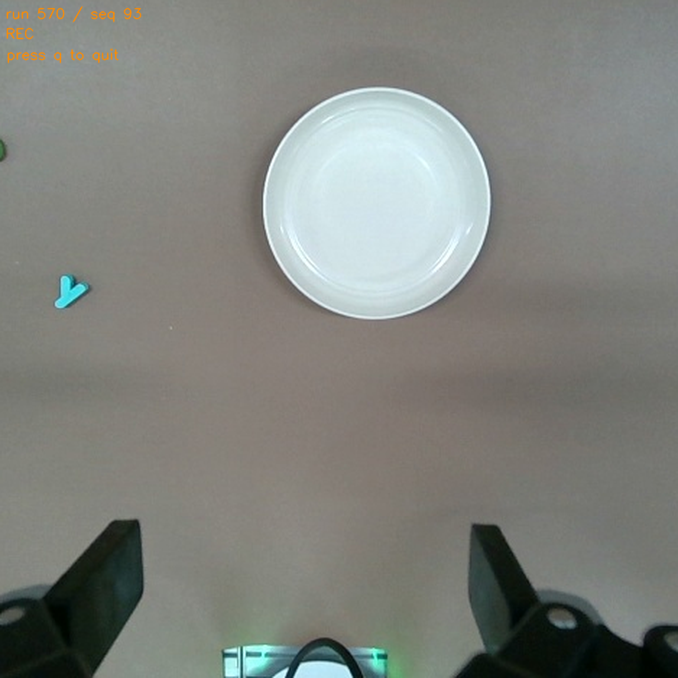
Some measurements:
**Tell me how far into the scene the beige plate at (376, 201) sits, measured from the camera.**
50.3 cm.

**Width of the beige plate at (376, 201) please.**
19.9 cm.

